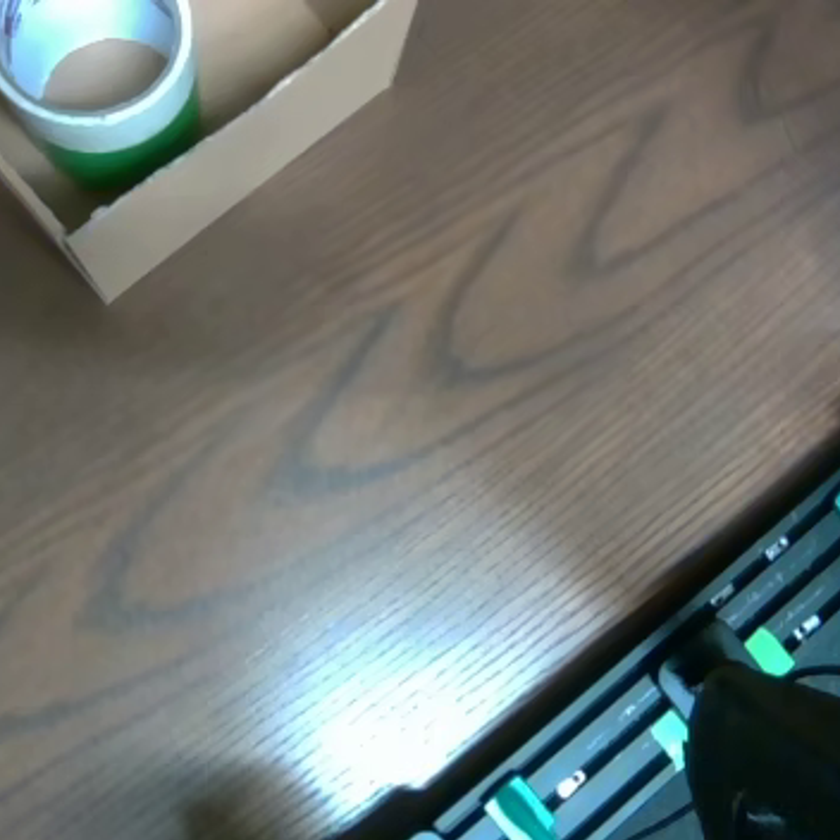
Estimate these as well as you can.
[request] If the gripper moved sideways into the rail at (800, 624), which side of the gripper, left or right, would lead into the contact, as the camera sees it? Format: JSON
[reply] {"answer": "right"}
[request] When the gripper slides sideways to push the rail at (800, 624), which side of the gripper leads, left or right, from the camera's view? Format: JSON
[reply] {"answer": "right"}
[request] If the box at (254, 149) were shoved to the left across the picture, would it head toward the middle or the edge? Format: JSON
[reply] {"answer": "the edge"}
